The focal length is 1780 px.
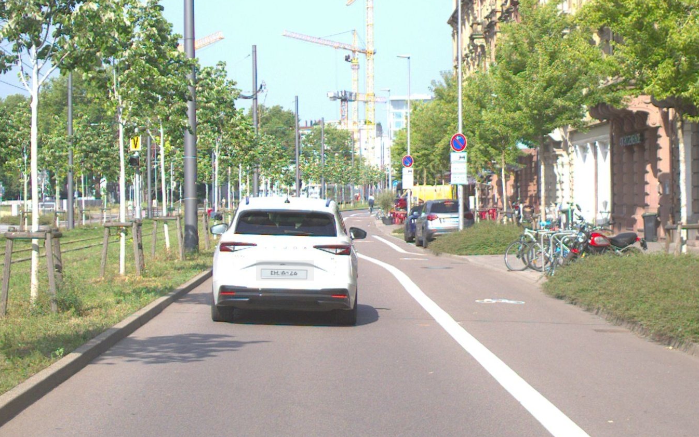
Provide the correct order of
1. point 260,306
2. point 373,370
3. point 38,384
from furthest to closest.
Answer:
point 260,306, point 373,370, point 38,384

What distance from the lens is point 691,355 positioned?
61.8ft

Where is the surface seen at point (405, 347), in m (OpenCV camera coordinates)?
(0.59, 1.35, 18.68)

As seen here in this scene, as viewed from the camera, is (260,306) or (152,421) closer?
(152,421)

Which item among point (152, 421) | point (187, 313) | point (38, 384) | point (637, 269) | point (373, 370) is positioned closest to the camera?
point (152, 421)

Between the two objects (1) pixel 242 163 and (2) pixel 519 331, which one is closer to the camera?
(2) pixel 519 331

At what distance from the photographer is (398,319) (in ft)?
75.7

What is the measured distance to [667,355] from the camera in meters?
18.8

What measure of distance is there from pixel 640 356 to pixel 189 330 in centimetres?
504

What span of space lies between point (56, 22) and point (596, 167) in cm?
5634

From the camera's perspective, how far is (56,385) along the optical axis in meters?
13.6

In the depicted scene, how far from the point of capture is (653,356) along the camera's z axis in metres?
18.7

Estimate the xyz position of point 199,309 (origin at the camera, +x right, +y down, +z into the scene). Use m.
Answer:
(-2.01, 1.21, 23.70)

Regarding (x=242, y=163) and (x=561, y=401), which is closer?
(x=561, y=401)

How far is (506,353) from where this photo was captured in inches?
729

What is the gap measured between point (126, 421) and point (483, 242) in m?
39.3

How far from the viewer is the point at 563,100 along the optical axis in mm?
50447

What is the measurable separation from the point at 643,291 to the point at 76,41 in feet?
29.2

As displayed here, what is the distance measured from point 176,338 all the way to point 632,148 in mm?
48346

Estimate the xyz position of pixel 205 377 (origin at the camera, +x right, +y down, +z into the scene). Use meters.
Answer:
(-1.22, 1.34, 15.05)

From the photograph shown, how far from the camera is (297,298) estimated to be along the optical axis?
69.3 feet

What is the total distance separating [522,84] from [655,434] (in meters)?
40.6

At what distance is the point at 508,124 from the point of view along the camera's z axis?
61152mm
